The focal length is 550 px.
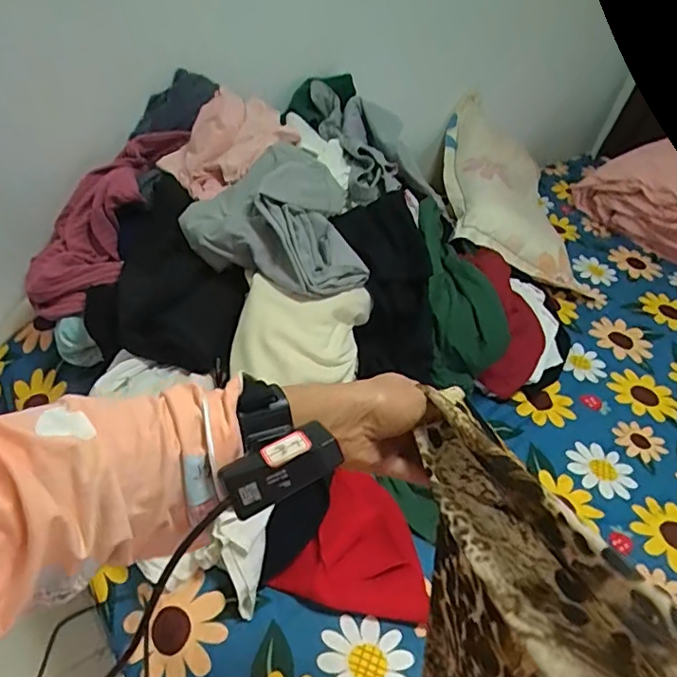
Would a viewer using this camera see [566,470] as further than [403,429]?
Yes

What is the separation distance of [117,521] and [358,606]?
2.048ft

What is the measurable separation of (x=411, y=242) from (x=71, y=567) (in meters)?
0.860

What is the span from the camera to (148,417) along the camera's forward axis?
1.081 ft

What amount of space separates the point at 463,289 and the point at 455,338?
9.4 cm

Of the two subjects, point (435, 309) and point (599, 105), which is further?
point (599, 105)

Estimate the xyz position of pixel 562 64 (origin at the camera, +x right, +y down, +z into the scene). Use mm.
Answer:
(759, -929, 1862)

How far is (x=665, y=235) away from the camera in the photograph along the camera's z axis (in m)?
1.776

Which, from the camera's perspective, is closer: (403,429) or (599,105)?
(403,429)

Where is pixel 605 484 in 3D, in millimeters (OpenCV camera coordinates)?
(532, 292, 1095)

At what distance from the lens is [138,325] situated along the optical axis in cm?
87.4

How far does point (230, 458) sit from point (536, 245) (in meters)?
1.353

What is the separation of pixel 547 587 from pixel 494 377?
0.913m

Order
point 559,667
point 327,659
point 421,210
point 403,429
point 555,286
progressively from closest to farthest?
point 559,667 < point 403,429 < point 327,659 < point 421,210 < point 555,286

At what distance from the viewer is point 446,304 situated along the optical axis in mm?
1045

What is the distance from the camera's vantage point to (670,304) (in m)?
1.625

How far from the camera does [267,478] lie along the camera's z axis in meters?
0.319

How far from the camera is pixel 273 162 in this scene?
99.3 cm

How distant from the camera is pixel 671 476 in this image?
1.140m

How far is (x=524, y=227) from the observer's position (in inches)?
58.75

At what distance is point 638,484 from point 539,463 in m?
0.212

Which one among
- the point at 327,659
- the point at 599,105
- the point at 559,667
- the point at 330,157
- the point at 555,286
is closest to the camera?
the point at 559,667

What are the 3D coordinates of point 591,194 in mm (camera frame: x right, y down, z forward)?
(866, -492, 1884)
